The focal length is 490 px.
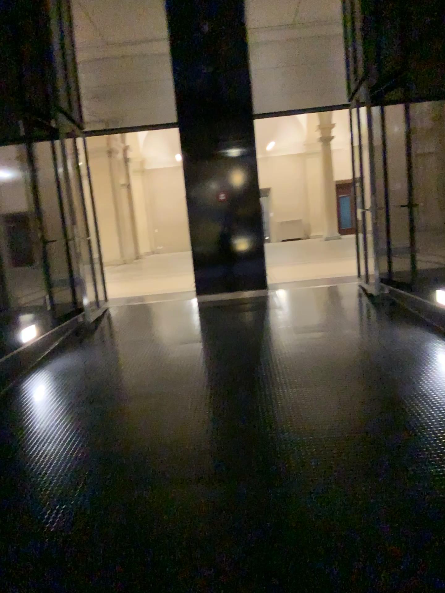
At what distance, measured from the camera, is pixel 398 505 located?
2219 mm

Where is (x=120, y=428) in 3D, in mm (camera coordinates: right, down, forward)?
(-664, 911, 3242)

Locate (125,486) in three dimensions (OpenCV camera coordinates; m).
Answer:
(-0.51, 1.04, 2.60)

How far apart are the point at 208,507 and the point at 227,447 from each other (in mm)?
571

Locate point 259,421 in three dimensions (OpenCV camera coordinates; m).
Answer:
(0.25, 0.85, 3.17)

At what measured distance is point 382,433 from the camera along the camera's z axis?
2898 millimetres

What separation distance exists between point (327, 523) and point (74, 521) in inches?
46.1

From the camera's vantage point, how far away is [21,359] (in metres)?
4.45

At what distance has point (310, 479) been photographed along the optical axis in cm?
250

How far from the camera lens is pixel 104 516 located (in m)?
2.36

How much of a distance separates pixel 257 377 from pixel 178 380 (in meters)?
0.64

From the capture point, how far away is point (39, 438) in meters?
3.18

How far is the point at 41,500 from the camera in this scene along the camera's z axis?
8.24 feet

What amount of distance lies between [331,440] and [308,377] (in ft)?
3.03

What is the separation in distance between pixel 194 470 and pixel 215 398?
941 millimetres

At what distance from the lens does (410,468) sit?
2.52 meters

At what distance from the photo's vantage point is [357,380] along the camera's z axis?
366 centimetres
